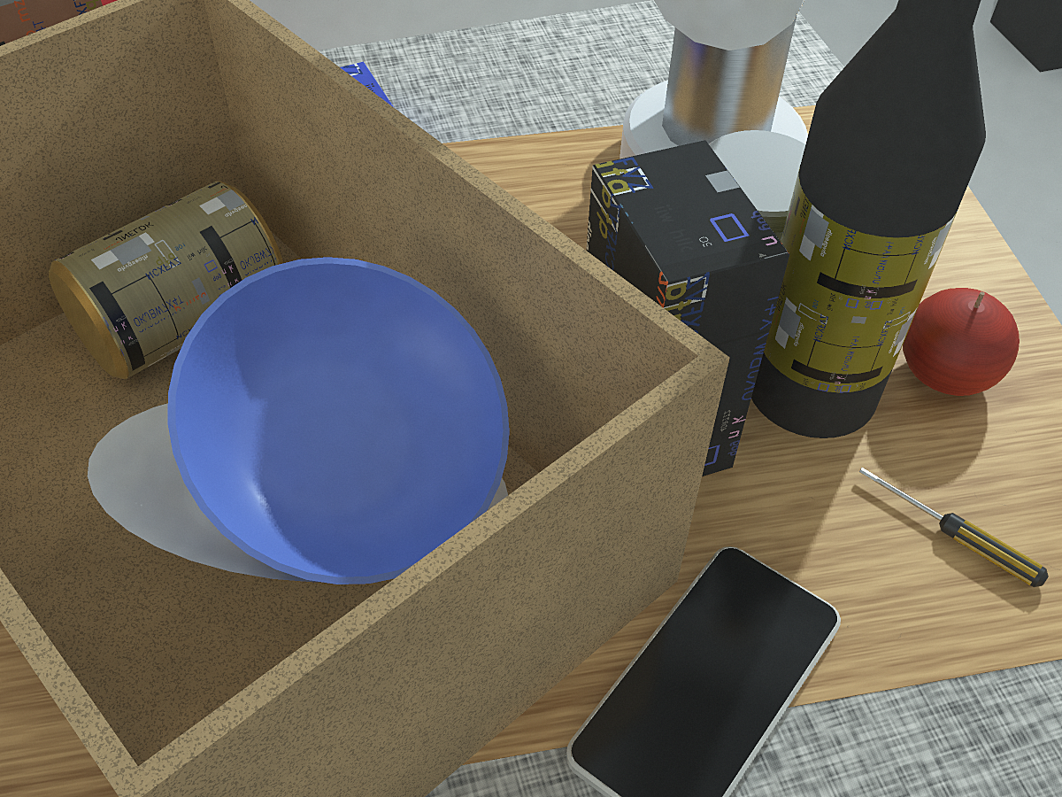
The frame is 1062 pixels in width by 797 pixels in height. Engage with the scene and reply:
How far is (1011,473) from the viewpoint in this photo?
23.96 inches

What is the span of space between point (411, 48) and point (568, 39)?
0.123 metres

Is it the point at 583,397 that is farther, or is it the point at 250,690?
the point at 583,397

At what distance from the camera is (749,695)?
0.514 metres

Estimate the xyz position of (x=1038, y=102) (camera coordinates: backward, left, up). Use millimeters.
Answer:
(-2395, -1094, 638)

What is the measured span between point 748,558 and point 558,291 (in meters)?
0.178

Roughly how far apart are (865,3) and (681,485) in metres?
2.475

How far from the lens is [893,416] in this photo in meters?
0.633

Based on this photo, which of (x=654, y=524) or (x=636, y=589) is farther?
(x=636, y=589)

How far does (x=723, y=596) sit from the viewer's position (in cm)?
54.7

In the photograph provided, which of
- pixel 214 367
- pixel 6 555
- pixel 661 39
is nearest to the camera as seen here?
pixel 214 367

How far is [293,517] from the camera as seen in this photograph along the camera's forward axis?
1.561ft

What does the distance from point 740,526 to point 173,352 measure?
331mm

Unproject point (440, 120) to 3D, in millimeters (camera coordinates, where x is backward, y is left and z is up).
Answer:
(-801, 65, 200)

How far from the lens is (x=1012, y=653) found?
0.540 metres

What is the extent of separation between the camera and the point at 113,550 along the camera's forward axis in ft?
1.849

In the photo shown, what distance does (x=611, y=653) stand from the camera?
53.5cm

